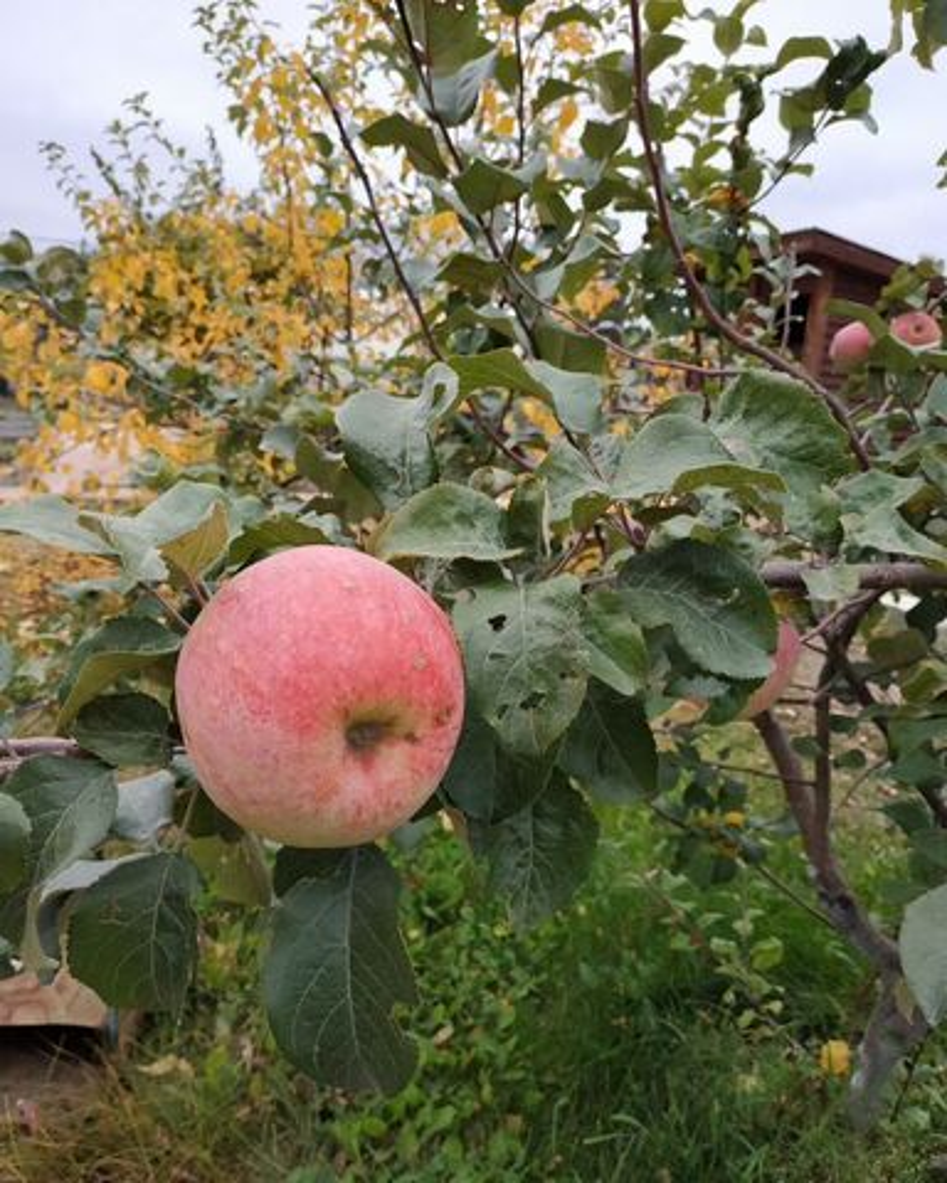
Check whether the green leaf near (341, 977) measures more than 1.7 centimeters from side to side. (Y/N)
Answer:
Y
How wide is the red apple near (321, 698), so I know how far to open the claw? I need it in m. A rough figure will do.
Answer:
Probably around 0.08 meters.
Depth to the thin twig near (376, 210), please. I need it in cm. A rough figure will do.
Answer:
The thin twig near (376, 210) sits about 73 centimeters away.
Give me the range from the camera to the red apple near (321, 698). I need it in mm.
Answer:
Approximately 445 millimeters.
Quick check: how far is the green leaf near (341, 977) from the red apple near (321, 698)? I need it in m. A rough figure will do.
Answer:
Roughly 0.09 meters.
